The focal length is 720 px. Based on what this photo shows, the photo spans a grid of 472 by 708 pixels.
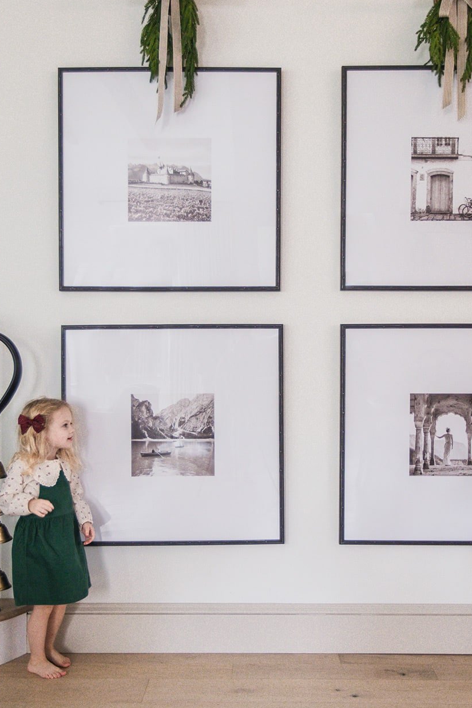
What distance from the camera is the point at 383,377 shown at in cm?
248

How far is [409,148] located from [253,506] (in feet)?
4.42

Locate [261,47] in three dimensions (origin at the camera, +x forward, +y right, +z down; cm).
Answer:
(249, 9, -105)

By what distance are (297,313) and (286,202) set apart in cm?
39

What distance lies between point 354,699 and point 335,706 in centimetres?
8

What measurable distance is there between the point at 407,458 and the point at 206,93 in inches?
56.3

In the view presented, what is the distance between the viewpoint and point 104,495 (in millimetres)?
2510

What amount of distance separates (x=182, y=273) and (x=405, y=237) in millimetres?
778

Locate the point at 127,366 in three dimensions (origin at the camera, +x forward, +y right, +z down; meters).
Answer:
(2.51, -0.38, 0.05)

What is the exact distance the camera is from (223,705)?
2137 millimetres

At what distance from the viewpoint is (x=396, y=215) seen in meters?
2.47

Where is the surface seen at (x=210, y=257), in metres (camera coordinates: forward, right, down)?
(2.49, -0.09, -0.33)

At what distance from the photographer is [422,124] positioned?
2458 mm

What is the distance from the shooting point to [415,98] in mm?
2459

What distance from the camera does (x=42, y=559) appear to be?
2.33 meters

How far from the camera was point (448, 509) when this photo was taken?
8.13ft

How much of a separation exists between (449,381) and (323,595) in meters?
0.88

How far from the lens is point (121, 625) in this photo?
8.23ft
